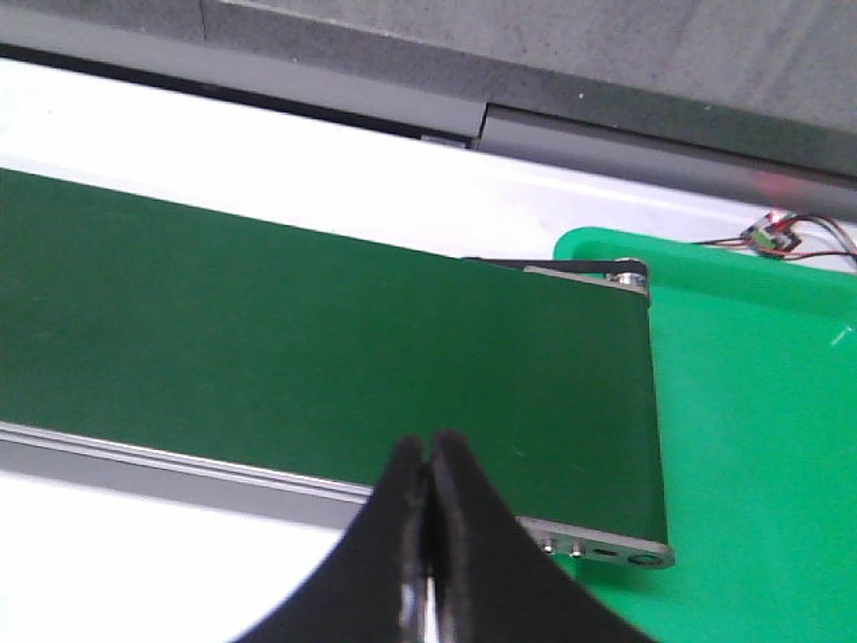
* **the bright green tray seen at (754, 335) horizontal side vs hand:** right
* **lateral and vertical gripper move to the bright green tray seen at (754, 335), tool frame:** 0.236 m to the right / 0.120 m down
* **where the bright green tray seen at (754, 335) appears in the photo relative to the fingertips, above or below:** above
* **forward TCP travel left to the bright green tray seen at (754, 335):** 0.351 m
